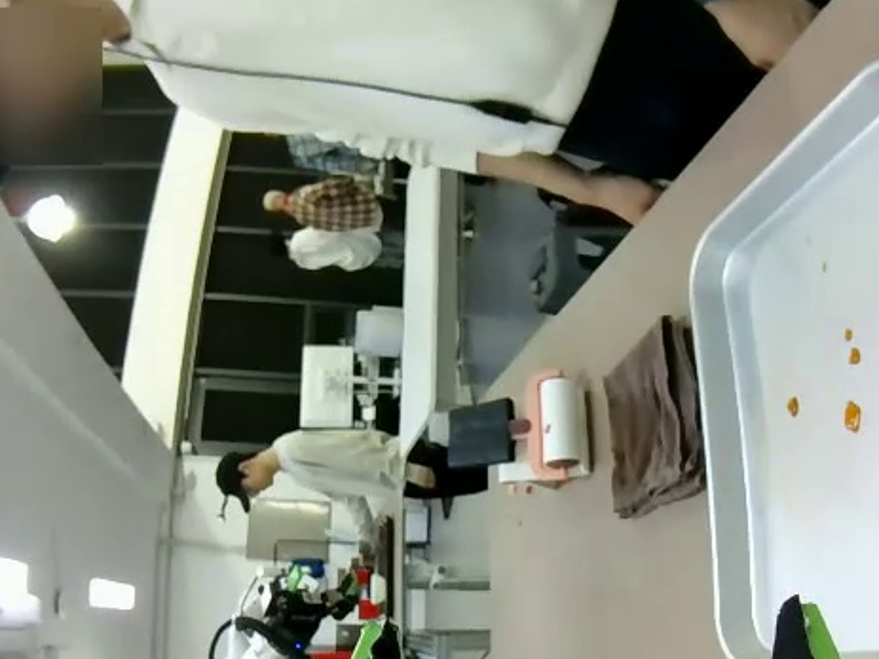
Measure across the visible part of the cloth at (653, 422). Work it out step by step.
True span ≈ 16.7 cm
Edges: (647, 332), (660, 505)
Apparent span = √((660 - 647)² + (505 - 332)²) = 173 px
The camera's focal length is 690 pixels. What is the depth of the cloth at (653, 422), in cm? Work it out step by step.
Distance = focal length × true span / apparent span = 690 × 16.7 / 173 = 66.6 cm
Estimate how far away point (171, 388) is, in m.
5.381
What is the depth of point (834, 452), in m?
0.406
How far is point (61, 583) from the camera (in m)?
3.263
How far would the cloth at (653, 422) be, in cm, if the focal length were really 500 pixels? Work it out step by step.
Distance = focal length × true span / apparent span = 500 × 16.7 / 173 = 48.3 cm
